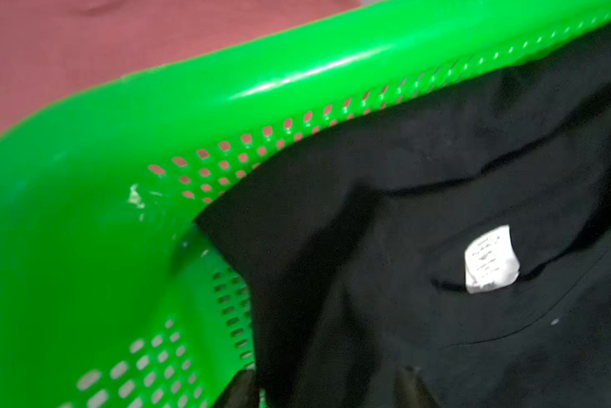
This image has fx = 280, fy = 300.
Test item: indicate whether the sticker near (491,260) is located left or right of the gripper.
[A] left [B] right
[B] right
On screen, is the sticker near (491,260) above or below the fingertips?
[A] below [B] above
[B] above
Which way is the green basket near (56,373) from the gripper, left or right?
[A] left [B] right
[A] left
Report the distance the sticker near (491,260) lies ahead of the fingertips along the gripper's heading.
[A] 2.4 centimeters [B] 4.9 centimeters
[B] 4.9 centimeters
